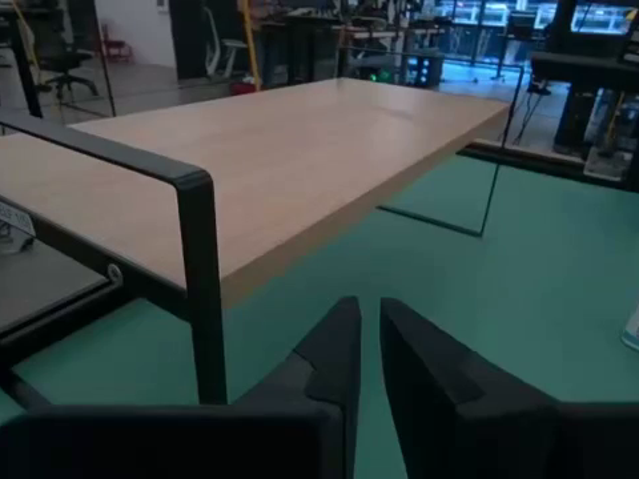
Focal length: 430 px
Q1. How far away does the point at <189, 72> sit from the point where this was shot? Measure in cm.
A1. It's roughly 433.5cm from the lens.

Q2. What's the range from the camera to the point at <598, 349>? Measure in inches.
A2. Maybe 13.2in.

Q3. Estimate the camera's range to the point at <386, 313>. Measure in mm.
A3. The camera is 95mm from the point at <386, 313>.

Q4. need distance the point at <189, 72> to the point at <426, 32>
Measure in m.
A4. Approximately 2.341m.

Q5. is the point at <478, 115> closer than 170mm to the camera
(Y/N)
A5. N

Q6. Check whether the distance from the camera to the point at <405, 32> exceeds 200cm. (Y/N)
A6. Y

